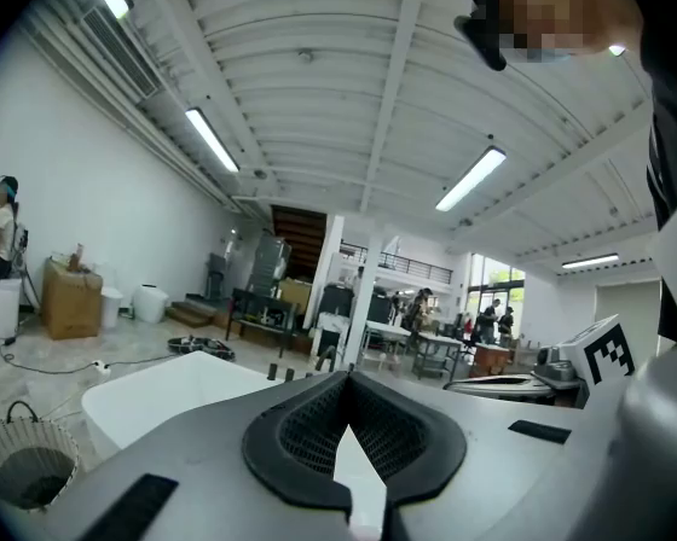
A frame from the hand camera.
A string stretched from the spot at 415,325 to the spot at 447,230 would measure 2039 mm.
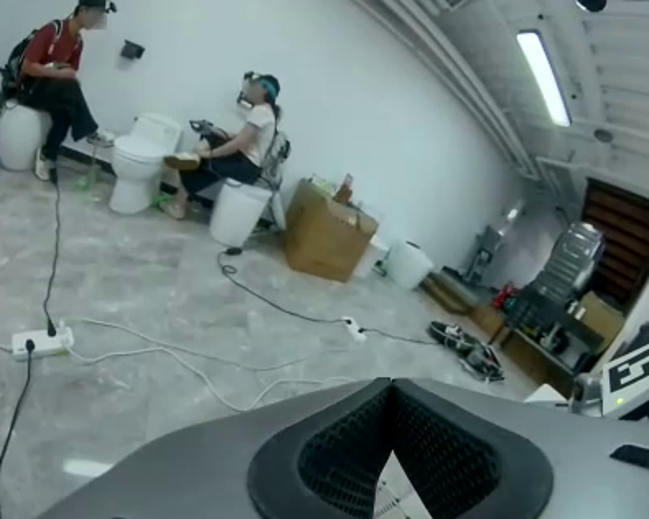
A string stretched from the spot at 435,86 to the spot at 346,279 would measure 2486 mm.
